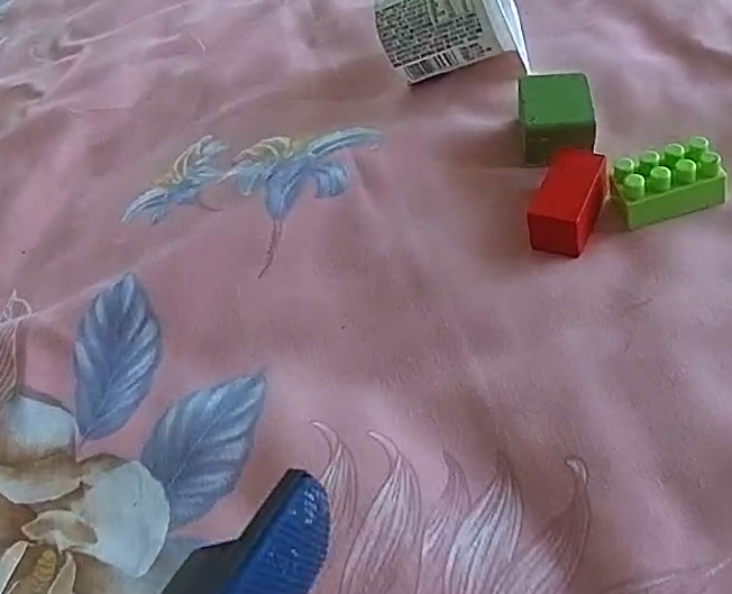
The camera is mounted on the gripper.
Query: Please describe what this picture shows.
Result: A few toy blocks and a white item with printed text and a barcode rest on a pink floral fabric, with a blue and black gripper tip visible at the bottom edge.
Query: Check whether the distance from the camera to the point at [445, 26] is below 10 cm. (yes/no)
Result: No
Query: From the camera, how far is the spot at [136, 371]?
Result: About 28.2 cm
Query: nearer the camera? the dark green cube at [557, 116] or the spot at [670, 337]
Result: The spot at [670, 337]
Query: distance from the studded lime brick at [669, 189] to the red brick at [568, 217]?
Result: About 4.2 cm
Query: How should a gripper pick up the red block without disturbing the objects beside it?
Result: Grip opposite sides gently and lift straight up.
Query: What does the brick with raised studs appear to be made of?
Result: It appears to be made of plastic.
